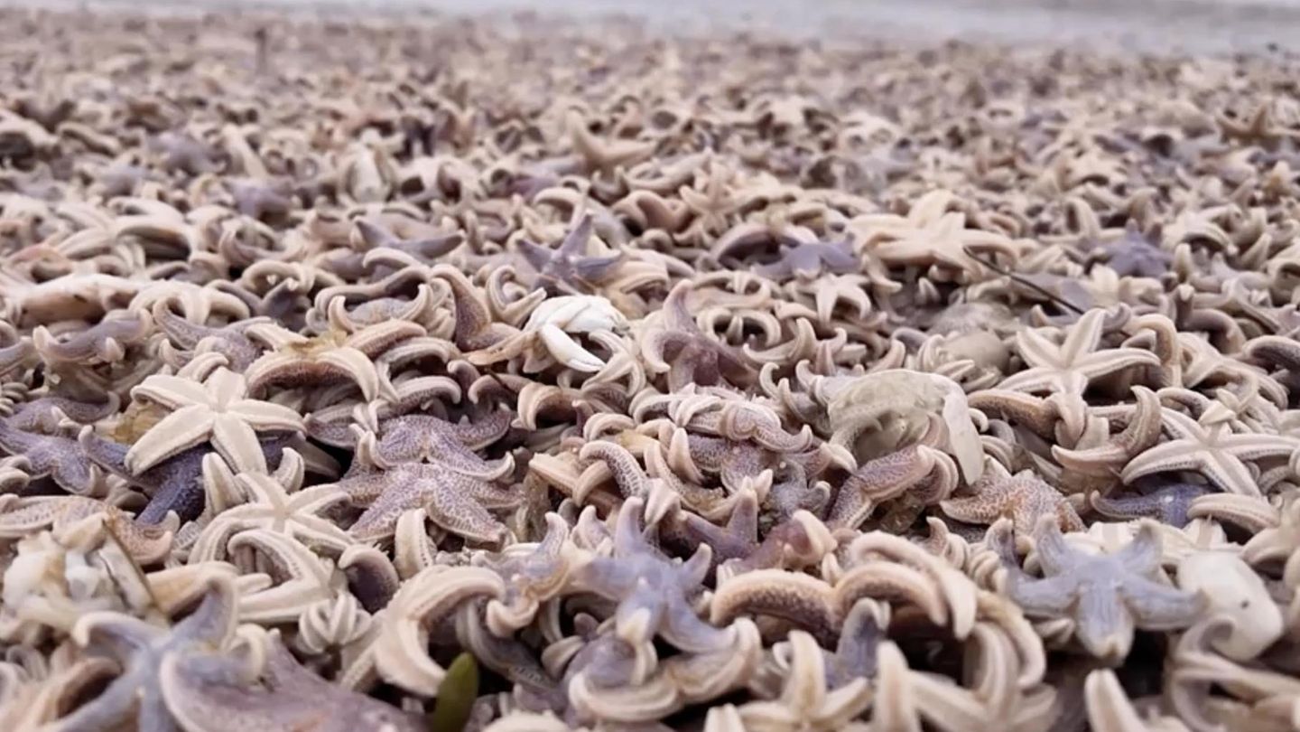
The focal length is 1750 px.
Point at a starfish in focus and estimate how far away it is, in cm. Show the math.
Position in the image: (1102, 590)
Opposite edges: (996, 540), (1202, 614)
Size in the image = sqrt((1202 - 996)^2 + (614 - 540)^2) = 219 px
Real size ≈ 10.7 cm
Distance = focal length * real size / size in the image = 1750 * 10.7 / 219 = 85.5 cm
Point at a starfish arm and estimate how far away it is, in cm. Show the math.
Position in the image: (171, 436)
Opposite edges: (126, 465), (211, 410)
Size in the image = sqrt((211 - 126)^2 + (465 - 410)^2) = 101 px
Real size ≈ 5.9 cm
Distance = focal length * real size / size in the image = 1750 * 5.9 / 101 = 102.2 cm
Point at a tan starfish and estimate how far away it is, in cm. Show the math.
Position in the image: (208, 419)
Opposite edges: (132, 445), (301, 418)
Size in the image = sqrt((301 - 132)^2 + (445 - 418)^2) = 171 px
Real size ≈ 10.2 cm
Distance = focal length * real size / size in the image = 1750 * 10.2 / 171 = 104.4 cm
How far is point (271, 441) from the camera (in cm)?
104.7
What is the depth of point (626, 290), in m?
1.272
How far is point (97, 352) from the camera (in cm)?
115.3
